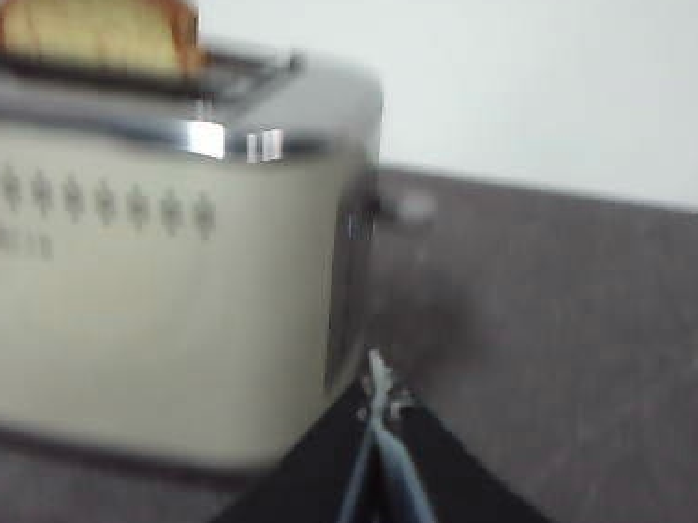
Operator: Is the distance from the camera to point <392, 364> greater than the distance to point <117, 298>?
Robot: yes
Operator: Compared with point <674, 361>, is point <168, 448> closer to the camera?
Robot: yes
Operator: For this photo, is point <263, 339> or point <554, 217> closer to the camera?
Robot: point <263, 339>
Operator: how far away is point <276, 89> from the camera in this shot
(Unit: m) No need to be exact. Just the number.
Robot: 0.37
